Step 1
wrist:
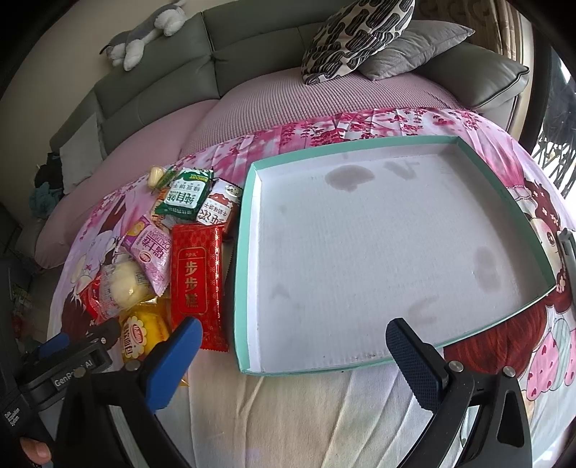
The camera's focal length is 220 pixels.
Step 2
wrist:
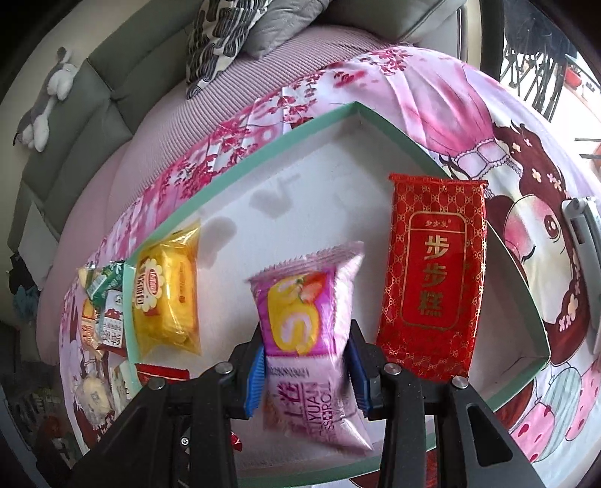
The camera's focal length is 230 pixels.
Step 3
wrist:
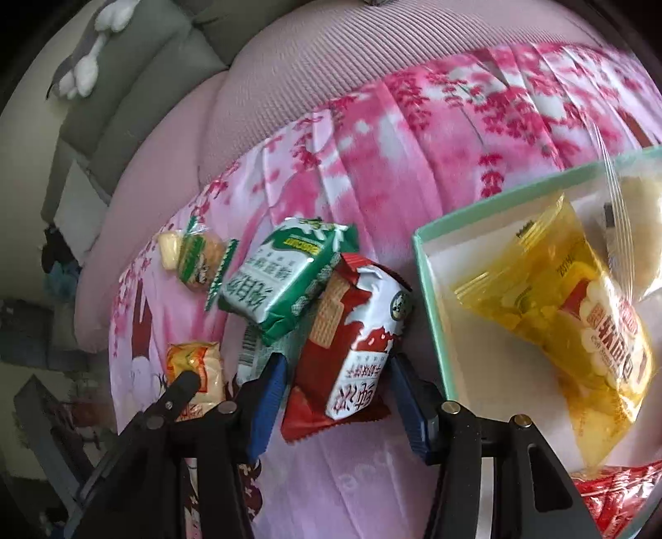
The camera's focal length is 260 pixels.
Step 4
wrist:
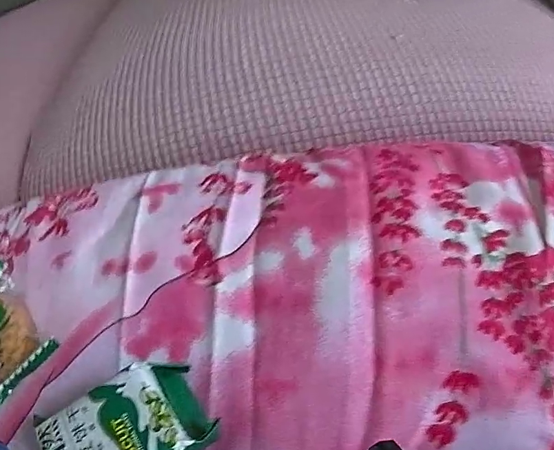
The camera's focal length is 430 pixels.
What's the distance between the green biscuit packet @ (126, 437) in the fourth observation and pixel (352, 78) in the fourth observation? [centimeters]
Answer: 25.2 cm
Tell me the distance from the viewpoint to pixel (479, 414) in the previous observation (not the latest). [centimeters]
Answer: 10.0 cm
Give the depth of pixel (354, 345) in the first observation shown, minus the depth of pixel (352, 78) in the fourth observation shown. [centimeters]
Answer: -12.3 cm
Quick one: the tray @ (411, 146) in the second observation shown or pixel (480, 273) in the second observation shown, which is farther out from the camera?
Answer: the tray @ (411, 146) in the second observation shown
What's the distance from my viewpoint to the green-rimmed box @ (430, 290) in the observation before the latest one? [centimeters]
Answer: 10.2 cm
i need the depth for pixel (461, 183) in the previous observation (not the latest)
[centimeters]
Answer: 12.3 cm
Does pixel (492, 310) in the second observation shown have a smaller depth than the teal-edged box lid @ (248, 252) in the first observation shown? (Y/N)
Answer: Y
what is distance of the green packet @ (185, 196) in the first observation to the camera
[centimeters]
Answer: 22.2 cm
